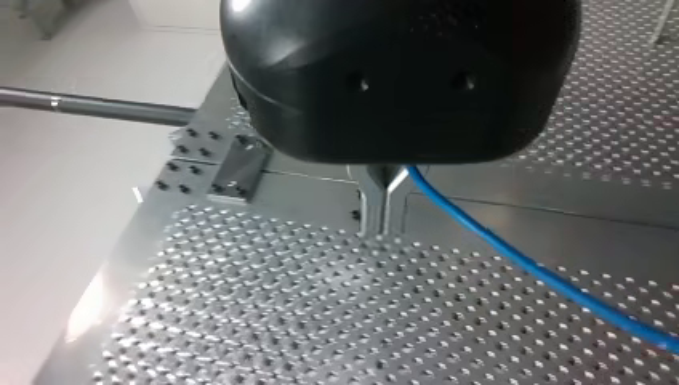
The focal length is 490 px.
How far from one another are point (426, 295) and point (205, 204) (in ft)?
0.90

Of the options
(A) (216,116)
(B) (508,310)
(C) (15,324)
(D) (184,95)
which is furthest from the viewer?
(D) (184,95)

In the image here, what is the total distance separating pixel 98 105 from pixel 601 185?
0.69 m

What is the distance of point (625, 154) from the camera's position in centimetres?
54.8

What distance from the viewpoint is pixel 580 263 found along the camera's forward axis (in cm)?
47.3

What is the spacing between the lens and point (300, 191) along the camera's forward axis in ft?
1.85

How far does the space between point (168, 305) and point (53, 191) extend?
1410 millimetres

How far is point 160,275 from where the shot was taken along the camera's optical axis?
1.680 ft

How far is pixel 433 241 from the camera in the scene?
50.5 centimetres

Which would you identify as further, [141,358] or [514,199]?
[514,199]

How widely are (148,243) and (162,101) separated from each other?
137.7 cm

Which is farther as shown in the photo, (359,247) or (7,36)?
(7,36)

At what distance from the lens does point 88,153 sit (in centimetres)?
173.7

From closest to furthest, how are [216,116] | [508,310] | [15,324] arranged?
[508,310]
[216,116]
[15,324]

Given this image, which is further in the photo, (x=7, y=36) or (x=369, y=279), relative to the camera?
(x=7, y=36)

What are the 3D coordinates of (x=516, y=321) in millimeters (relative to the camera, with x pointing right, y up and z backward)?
(156, -104, -444)

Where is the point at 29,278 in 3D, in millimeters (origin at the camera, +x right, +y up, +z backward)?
(-924, -207, -1429)

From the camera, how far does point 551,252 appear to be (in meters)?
0.48

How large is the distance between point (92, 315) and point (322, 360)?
24.1 cm

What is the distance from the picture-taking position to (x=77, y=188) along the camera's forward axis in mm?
1638

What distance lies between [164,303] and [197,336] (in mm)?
54

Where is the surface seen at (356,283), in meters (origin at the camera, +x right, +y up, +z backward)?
(0.011, -0.075, -0.484)

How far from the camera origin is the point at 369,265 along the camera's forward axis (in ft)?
1.62
